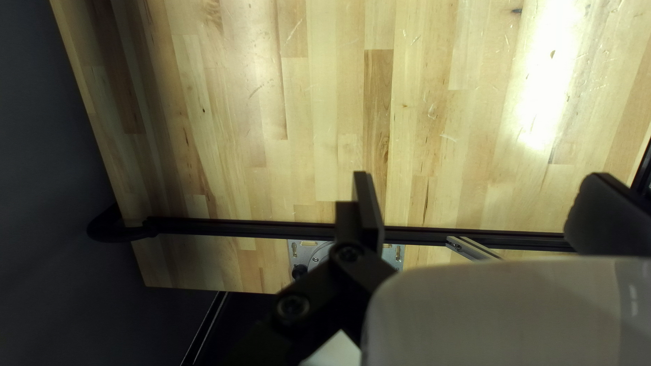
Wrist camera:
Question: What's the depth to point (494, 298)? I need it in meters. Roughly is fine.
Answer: 0.07 meters

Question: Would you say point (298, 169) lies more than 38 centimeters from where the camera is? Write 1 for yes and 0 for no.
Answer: 1

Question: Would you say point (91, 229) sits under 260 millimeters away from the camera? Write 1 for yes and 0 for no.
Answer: 0

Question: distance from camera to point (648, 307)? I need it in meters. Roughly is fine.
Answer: 0.07 meters

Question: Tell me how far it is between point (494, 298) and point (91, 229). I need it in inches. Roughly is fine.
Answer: 25 inches

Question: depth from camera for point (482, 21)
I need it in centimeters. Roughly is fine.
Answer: 42 centimeters

